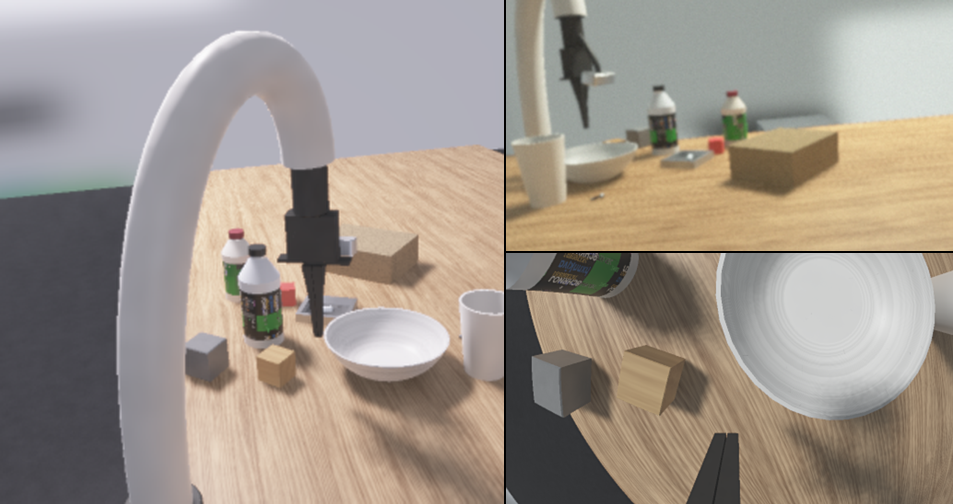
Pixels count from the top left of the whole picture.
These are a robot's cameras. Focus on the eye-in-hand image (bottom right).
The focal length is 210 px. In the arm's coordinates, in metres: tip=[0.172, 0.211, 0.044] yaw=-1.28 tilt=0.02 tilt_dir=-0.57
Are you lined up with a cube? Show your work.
Cube: at (561, 381)
Going straight down, the gripper lands at: (734, 388)
Error right in the image ≈ -0.155 m
Error up in the image ≈ 0.019 m
Image right, in the arm's axes = (cos(yaw), sin(yaw)) = (cos(-1.28), sin(-1.28)) = (0.287, -0.958)
Image up, in the arm's axes = (-sin(yaw), cos(yaw)) = (0.958, 0.287)
Move = error right * image right + error up * image up = -0.155 * (0.287, -0.958) + 0.019 * (0.958, 0.287) = (-0.026, 0.154) m
New position = tip + move = (0.172, 0.211) + (-0.026, 0.154) = (0.146, 0.365) m
Length of the move = sqrt((-0.026)^2 + 0.154^2) = 0.156 m
Lined up (within 0.02 m)? 0.156 >= 0.02, so no
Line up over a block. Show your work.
Block: at (649, 378)
Going straight down, the gripper lands at: (734, 388)
Error right in the image ≈ -0.062 m
Error up in the image ≈ 0.021 m
Image right, in the arm's axes = (cos(yaw), sin(yaw)) = (cos(-1.28), sin(-1.28)) = (0.287, -0.958)
Image up, in the arm's axes = (-sin(yaw), cos(yaw)) = (0.958, 0.287)
Move = error right * image right + error up * image up = -0.062 * (0.287, -0.958) + 0.021 * (0.958, 0.287) = (0.002, 0.065) m
New position = tip + move = (0.172, 0.211) + (0.002, 0.065) = (0.174, 0.276) m
Length of the move = sqrt(0.002^2 + 0.065^2) = 0.065 m
Already lined up (within 0.02 m)? 0.065 >= 0.02, so no
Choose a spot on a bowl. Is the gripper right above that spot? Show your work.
Bowl: at (825, 304)
Going straight down, the gripper lands at: (734, 388)
Error right in the image ≈ 0.082 m
Error up in the image ≈ 0.080 m
Image right, in the arm's axes = (cos(yaw), sin(yaw)) = (cos(-1.28), sin(-1.28)) = (0.287, -0.958)
Image up, in the arm's axes = (-sin(yaw), cos(yaw)) = (0.958, 0.287)
Move = error right * image right + error up * image up = 0.082 * (0.287, -0.958) + 0.080 * (0.958, 0.287) = (0.100, -0.056) m
New position = tip + move = (0.172, 0.211) + (0.100, -0.056) = (0.272, 0.155) m
Length of the move = sqrt(0.100^2 + (-0.056)^2) = 0.115 m
Lined up (within 0.02 m)? 0.115 >= 0.02, so no
